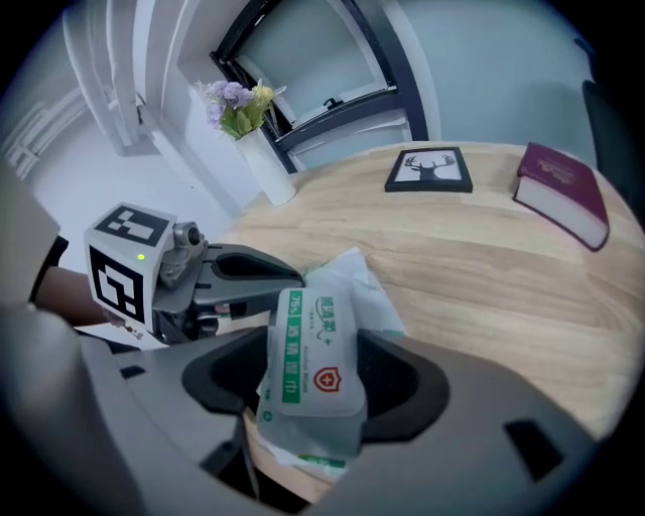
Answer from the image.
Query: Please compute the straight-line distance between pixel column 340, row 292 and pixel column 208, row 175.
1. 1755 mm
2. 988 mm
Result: 1
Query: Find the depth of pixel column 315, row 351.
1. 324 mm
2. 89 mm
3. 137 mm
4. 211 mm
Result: 2
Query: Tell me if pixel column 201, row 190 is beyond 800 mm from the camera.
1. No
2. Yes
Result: 2
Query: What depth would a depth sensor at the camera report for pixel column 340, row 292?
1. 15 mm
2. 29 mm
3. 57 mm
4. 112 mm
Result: 4
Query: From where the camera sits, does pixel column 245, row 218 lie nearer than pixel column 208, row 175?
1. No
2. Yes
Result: 2
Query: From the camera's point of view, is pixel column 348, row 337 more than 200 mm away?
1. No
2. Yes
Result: 1
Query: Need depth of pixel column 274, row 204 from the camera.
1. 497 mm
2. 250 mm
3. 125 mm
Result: 1
